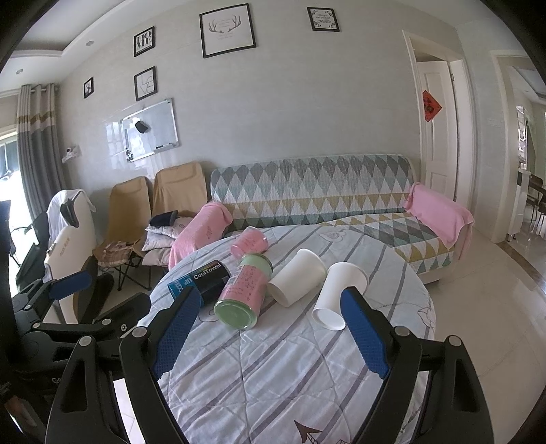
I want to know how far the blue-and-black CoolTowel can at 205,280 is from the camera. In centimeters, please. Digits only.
34.6
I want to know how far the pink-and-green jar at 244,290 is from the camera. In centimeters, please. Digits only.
29.8
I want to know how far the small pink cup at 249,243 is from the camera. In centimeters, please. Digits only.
46.3
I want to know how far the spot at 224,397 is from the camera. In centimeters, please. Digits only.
19.8
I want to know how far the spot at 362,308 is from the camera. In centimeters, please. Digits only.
8.8
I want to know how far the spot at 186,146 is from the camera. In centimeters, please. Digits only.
150.2
